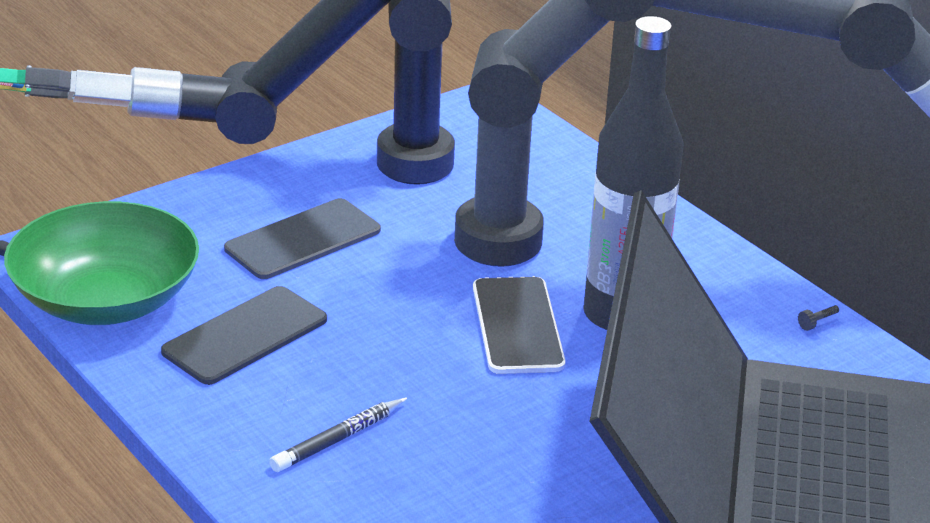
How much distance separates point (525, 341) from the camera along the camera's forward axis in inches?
66.83

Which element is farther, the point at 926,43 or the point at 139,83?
the point at 139,83

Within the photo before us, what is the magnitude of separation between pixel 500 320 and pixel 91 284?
390 millimetres

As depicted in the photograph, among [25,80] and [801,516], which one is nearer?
[801,516]

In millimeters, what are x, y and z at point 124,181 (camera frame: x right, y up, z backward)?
(-589, 139, -3204)

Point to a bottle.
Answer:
(633, 165)

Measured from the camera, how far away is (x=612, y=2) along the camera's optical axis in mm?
1648

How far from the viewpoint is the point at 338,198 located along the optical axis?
6.203 ft

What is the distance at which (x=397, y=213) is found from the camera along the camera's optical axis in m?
1.886

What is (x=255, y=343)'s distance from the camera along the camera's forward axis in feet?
5.511

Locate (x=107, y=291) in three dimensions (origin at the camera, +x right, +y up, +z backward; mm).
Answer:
(-337, -28, -1745)

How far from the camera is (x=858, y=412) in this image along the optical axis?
1.621 meters

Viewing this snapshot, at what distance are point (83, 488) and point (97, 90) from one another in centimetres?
83.3

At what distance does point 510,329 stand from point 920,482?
1.299ft

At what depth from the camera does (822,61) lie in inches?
77.60

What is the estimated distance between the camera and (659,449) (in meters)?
1.418

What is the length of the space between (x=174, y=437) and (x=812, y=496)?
1.765 feet

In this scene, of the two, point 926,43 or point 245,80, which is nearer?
point 926,43

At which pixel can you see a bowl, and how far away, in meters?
(102,261), 1.781 meters
